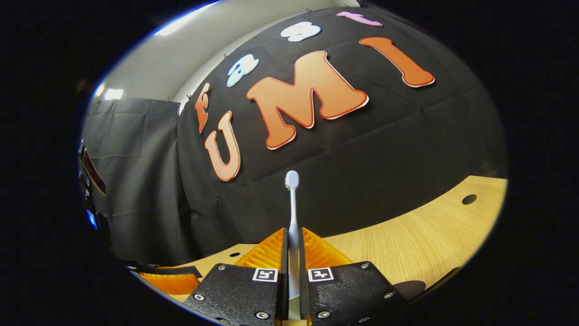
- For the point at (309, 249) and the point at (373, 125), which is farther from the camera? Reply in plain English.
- The point at (373, 125) is deeper.
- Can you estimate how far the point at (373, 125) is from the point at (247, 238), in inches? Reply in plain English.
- approx 30.4 in
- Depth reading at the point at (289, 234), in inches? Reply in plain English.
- Roughly 5.0 in.
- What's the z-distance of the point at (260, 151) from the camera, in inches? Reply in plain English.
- Estimated at 21.2 in.
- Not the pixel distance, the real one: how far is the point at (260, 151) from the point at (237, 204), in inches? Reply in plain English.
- It's about 12.7 in.
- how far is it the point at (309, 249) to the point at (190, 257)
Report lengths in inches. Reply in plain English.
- ~40.1 in
